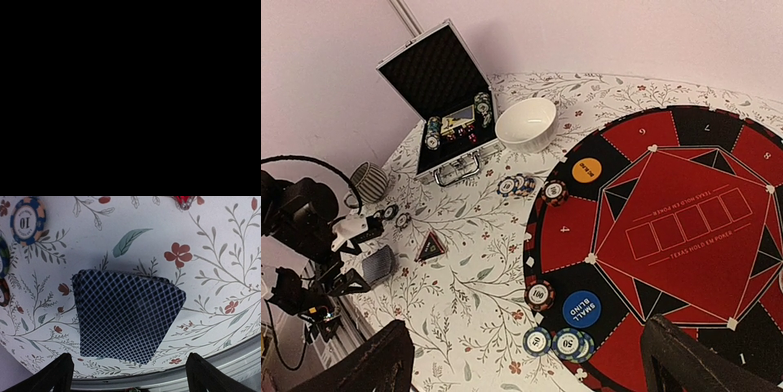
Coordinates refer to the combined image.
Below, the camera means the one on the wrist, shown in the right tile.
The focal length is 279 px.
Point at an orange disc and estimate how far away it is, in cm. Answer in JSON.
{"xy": [587, 171], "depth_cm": 43.9}
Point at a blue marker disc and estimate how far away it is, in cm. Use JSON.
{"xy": [582, 308], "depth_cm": 32.1}
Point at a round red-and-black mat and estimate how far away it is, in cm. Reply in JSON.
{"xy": [685, 229], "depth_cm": 32.4}
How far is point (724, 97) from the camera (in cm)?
41.1
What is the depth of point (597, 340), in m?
0.295
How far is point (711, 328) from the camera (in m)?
0.245
